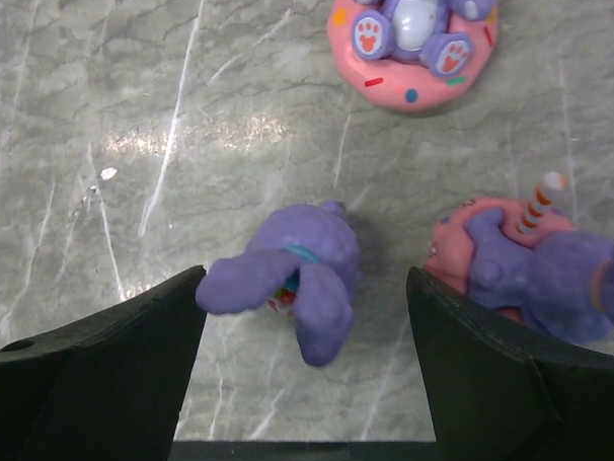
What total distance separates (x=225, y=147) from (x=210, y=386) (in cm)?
11.4

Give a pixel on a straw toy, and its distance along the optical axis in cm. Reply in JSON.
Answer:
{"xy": [506, 266], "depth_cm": 13.6}

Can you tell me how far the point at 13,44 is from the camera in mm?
187

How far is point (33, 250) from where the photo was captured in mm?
199

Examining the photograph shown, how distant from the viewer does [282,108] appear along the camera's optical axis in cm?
17.1

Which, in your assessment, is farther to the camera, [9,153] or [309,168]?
[9,153]

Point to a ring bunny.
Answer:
(414,34)

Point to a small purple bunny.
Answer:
(293, 282)

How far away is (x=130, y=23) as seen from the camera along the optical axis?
177 millimetres

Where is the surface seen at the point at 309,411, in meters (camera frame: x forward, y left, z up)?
(0.187, -0.001, -0.085)

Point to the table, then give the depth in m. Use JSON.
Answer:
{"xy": [110, 109], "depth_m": 0.184}

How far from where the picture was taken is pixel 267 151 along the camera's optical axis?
175mm

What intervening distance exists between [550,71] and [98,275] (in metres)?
0.219

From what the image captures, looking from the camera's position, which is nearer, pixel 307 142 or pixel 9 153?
pixel 307 142

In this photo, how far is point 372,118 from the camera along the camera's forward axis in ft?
0.545

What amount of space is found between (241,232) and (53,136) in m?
0.101

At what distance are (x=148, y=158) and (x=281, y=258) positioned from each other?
110 millimetres

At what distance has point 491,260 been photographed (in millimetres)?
138

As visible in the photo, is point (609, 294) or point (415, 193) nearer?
point (609, 294)

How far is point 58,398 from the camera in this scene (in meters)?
0.067

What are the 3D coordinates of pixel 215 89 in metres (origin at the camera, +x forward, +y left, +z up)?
(0.175, 0.040, 0.062)
